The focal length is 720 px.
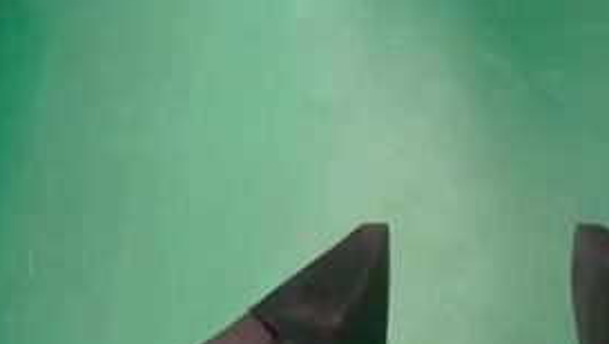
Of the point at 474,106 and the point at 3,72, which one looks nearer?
the point at 474,106

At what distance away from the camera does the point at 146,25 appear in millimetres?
352

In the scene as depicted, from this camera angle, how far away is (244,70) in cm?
32.7

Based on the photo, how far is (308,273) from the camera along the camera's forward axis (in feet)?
0.29

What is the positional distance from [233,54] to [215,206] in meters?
0.07

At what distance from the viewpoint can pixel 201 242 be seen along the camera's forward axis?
0.30 m

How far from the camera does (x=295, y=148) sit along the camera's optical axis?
0.30 metres

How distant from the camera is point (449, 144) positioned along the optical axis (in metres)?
0.29

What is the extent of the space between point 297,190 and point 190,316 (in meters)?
0.06

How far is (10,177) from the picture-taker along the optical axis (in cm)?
33.8

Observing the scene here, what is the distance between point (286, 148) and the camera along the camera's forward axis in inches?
12.04

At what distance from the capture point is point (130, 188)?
1.047 ft

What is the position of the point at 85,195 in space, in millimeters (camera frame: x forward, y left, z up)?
(323, 91, -10)

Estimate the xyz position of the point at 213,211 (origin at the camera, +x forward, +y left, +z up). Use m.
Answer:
(0.304, 0.036, -0.016)

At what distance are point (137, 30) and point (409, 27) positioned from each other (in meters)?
0.13

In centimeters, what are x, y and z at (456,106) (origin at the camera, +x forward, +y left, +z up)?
(29.2, -6.3, 2.7)

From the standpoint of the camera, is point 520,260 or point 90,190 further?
point 90,190

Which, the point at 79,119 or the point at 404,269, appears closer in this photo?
the point at 404,269

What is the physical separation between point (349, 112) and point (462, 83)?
0.05 m

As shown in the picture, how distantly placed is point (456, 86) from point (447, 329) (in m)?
0.10

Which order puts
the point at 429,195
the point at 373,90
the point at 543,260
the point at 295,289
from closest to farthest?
1. the point at 295,289
2. the point at 543,260
3. the point at 429,195
4. the point at 373,90

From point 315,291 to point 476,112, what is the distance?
8.71 inches

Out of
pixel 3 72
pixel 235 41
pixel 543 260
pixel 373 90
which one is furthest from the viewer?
pixel 3 72
